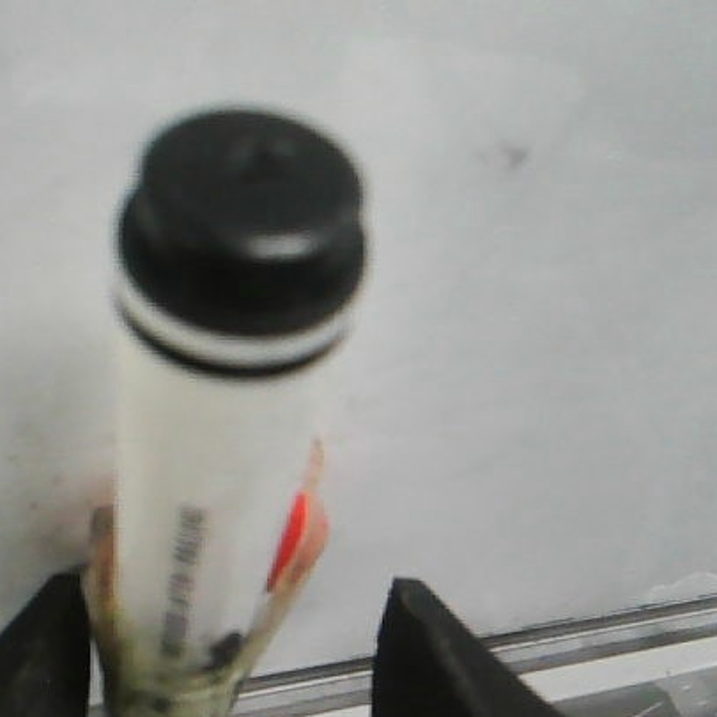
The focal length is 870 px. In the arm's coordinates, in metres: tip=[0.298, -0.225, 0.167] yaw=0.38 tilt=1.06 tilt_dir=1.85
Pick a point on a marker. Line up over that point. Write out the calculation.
Marker: pixel (241, 222)
Spot straight below the gripper: (236, 637)
Offset right in the image ≈ -0.017 m
Offset up in the image ≈ -0.009 m, ignoring height (the point only appears above the landing spot because of the viewpoint)
Image right, in the arm's axes = (cos(yaw), sin(yaw)) = (cos(0.38), sin(0.38)) = (0.929, 0.371)
Image up, in the arm's axes = (-sin(yaw), cos(yaw)) = (-0.371, 0.929)
Move = offset right × image right + offset up × image up = -0.017 × (0.929, 0.371) + (-0.009) × (-0.371, 0.929) = (-0.012, -0.015) m
Goal = tip + move = (0.298, -0.225) + (-0.012, -0.015) = (0.286, -0.240) m
Length of the move = √((-0.012)² + (-0.015)²) = 0.019 m
Lined up before moving (within 0.02 m)? 0.019 < 0.02, so yes
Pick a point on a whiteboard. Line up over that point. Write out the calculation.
Whiteboard: pixel (570, 406)
Spot straight below the gripper: (236, 637)
Offset right in the image ≈ 0.040 m
Offset up in the image ≈ 0.026 m
Image right, in the arm's axes = (cos(yaw), sin(yaw)) = (cos(0.38), sin(0.38)) = (0.929, 0.371)
Image up, in the arm's axes = (-sin(yaw), cos(yaw)) = (-0.371, 0.929)
Move = offset right × image right + offset up × image up = 0.040 × (0.929, 0.371) + 0.026 × (-0.371, 0.929) = (0.028, 0.039) m
Goal = tip + move = (0.298, -0.225) + (0.028, 0.039) = (0.326, -0.186) m
Length of the move = √(0.028² + 0.039²) = 0.048 m
Lined up before moving (within 0.02 m)? 0.048 ≥ 0.02, so no
